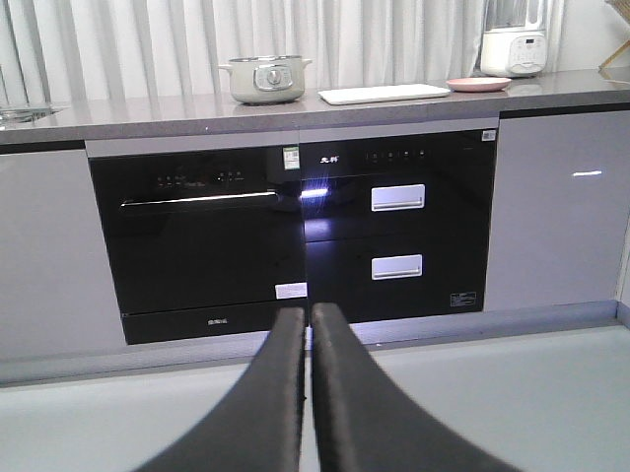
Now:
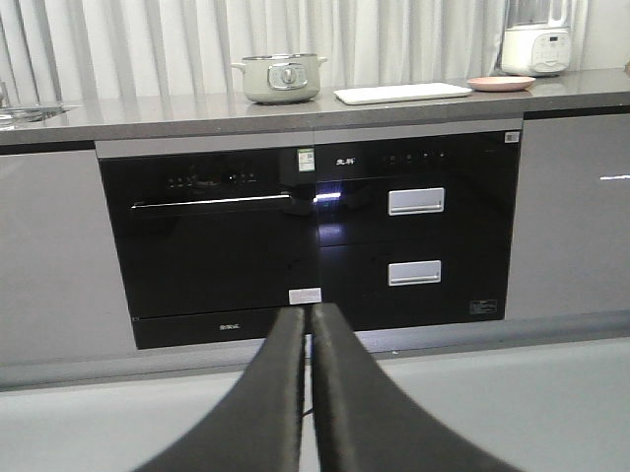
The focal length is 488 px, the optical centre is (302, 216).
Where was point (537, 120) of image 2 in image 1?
[513, 119]
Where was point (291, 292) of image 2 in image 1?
[277, 287]
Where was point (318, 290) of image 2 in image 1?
[304, 284]
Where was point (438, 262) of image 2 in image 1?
[419, 256]
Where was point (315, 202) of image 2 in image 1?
[301, 199]
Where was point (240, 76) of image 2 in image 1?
[227, 77]
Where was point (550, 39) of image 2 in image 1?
[527, 42]
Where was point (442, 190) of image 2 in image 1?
[422, 187]
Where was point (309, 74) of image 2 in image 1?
[294, 75]
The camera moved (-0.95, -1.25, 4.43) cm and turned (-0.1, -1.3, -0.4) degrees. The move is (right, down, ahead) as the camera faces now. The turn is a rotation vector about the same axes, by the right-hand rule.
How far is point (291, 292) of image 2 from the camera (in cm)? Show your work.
Same point in image 1: (277, 287)
Lens distortion: small
Without the rotation = (277, 287) rotated by (0.1, 1.3, 0.4) degrees = (288, 286)
Shift in y = 286 - 292 = -6 px, too small to triangulate
Estimated depth ≈ 149.9 cm
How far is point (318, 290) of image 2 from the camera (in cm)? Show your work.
Same point in image 1: (304, 284)
Lens distortion: small
Without the rotation = (304, 284) rotated by (0.1, 1.3, 0.4) degrees = (315, 283)
Shift in y = 283 - 290 = -7 px, too small to triangulate
Estimated depth ≈ 150.5 cm
